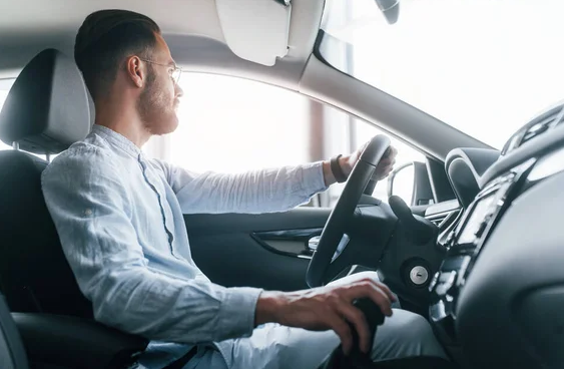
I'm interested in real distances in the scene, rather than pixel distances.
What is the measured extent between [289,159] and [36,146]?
8.37 ft

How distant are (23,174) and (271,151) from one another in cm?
274

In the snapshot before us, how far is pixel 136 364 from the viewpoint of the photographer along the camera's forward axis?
0.93 metres

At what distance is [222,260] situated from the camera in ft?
6.12

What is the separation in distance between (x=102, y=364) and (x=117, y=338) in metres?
0.05

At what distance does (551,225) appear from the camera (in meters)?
0.82

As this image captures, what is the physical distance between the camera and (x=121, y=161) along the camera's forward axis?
126 centimetres

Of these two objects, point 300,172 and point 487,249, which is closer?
point 487,249

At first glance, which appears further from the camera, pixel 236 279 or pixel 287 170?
pixel 236 279

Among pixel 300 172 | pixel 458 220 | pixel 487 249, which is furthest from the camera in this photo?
pixel 300 172

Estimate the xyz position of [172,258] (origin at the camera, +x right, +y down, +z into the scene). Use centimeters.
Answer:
(-26, 17, 121)

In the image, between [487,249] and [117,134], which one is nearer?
[487,249]

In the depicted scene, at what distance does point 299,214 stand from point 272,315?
112 cm

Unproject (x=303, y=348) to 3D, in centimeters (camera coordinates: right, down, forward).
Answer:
(4, 32, 100)

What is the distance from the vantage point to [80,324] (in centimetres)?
90

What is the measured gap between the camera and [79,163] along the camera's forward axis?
3.51ft

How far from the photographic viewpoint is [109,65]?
1.37 m

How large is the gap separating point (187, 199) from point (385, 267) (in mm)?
681

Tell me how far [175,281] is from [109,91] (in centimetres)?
71

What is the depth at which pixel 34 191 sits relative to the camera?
3.67 ft

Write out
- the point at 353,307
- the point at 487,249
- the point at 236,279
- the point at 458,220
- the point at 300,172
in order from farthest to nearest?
the point at 236,279, the point at 300,172, the point at 458,220, the point at 487,249, the point at 353,307

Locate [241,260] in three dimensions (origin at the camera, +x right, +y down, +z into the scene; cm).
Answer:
(-14, 27, 188)

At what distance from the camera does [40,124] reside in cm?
126
